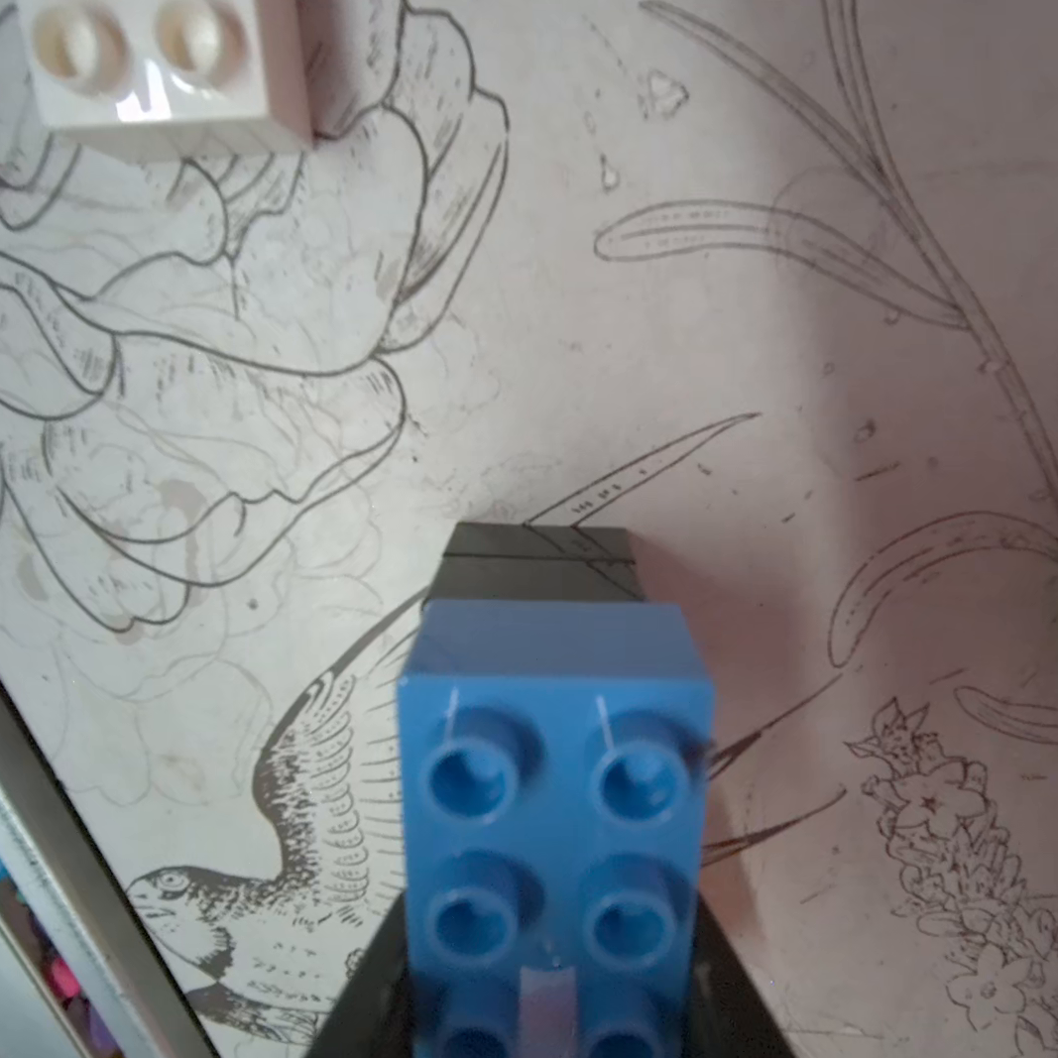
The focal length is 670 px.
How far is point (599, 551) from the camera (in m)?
0.116
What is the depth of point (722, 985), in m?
0.074
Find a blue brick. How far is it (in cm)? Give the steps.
Location: (552, 697)
Opposite edges: (407, 877), (697, 877)
Apparent size = 697 - 407 = 290 px
True size ≈ 3.0 cm
Distance = focal length * true size / apparent size = 670 * 3.0 / 290 = 6.9 cm
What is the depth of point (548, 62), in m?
0.106
